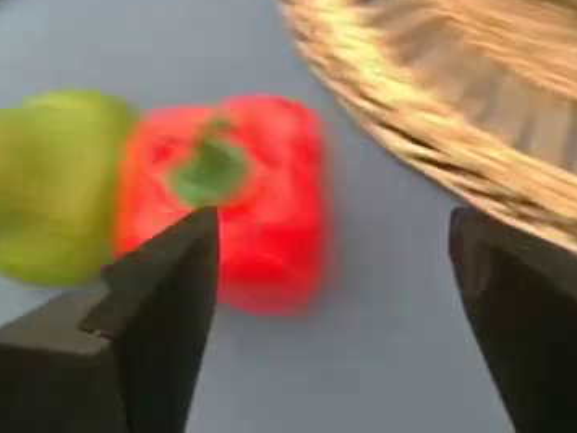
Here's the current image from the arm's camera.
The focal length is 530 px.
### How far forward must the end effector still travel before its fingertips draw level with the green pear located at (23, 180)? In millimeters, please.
68 millimeters

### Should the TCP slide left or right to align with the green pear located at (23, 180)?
Left

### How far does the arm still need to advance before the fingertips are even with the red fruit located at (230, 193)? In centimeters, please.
4.1 centimeters

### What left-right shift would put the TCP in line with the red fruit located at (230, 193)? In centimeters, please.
2.6 centimeters left

